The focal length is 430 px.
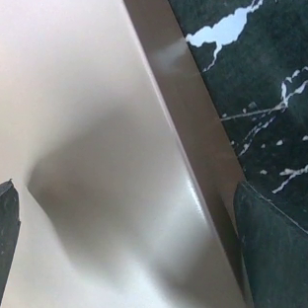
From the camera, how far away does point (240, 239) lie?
0.464 ft

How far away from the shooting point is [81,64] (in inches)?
5.30

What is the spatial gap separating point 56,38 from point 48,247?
74 millimetres

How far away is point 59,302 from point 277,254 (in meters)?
0.088

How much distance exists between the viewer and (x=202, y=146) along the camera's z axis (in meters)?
0.149

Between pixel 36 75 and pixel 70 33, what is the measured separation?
0.066 feet

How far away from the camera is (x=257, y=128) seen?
18.6 cm

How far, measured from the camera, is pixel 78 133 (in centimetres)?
14.1

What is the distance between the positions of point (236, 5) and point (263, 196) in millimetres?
89

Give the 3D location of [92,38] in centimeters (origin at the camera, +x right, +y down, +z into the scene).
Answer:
(-1.9, -3.6, 13.1)

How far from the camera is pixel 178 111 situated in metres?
0.137

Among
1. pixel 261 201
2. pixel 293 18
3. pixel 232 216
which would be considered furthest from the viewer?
pixel 293 18

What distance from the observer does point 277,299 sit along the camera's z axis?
4.31 inches

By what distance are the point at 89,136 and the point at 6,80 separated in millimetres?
38

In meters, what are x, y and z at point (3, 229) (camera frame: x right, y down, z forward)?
(-0.046, 0.023, 0.129)

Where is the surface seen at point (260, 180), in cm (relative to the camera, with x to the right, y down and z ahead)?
(4.6, 1.1, 19.2)

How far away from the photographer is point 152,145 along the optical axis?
131 millimetres

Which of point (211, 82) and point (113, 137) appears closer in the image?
point (113, 137)

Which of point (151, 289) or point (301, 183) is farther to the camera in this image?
point (301, 183)

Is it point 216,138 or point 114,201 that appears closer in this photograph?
point 114,201

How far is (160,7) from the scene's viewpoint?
0.554 feet

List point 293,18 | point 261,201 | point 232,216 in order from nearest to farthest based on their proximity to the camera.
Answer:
point 261,201, point 232,216, point 293,18

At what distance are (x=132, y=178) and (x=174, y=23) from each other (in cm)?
8.0
